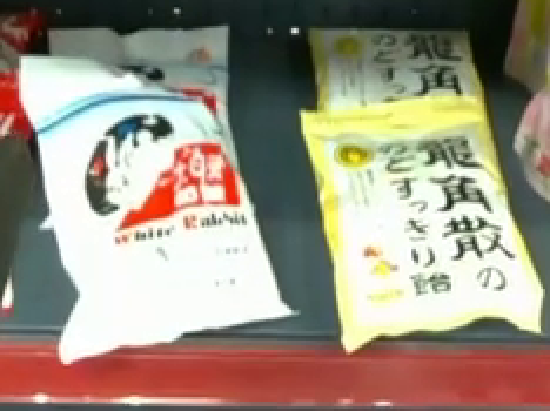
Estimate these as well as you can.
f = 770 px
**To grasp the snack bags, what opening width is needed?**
The snack bags has a width of 11.5 cm.

